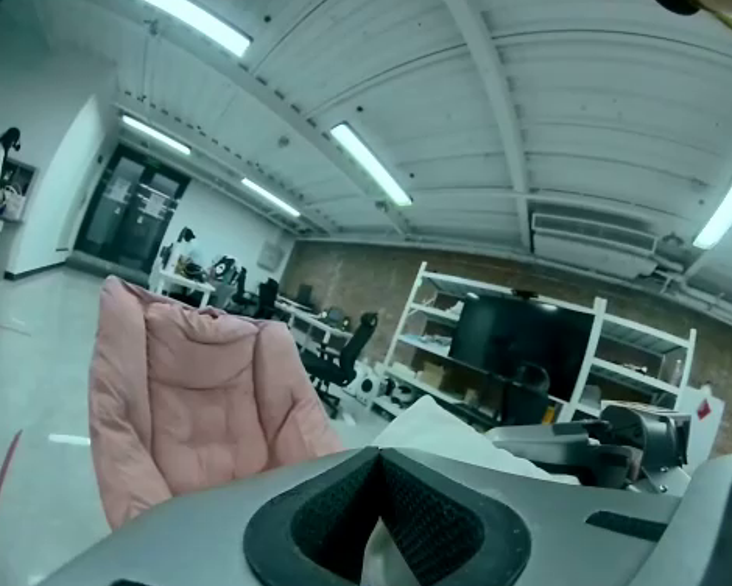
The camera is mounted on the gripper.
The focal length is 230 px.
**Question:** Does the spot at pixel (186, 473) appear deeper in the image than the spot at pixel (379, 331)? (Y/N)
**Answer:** N.

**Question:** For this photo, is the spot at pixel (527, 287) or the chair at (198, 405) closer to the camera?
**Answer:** chair at (198, 405)

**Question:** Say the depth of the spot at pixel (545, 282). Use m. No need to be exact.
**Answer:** 2.5

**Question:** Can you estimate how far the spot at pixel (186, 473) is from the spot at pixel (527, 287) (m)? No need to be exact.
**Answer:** 3.4

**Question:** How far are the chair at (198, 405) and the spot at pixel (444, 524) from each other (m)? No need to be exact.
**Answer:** 0.7

